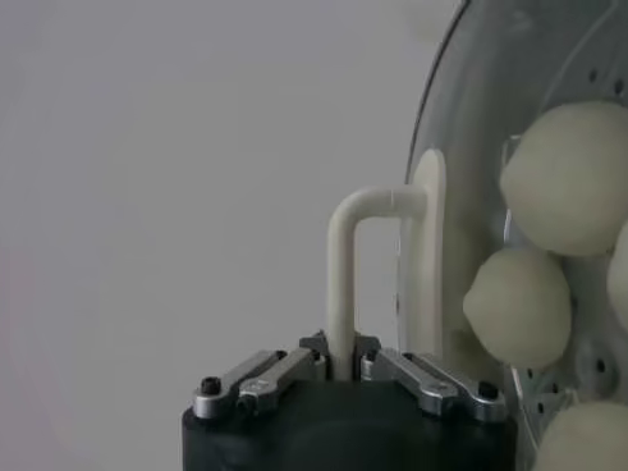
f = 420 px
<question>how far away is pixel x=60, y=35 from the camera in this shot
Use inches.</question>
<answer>20.2 in</answer>
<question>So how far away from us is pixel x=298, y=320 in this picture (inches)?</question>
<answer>19.7 in</answer>
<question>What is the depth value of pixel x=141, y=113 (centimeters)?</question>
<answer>51.3 cm</answer>
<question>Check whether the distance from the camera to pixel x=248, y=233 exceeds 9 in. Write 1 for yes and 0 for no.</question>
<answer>1</answer>
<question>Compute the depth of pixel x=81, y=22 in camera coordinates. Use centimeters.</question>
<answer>51.6 cm</answer>
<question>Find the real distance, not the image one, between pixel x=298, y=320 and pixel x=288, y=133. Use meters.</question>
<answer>0.226 m</answer>
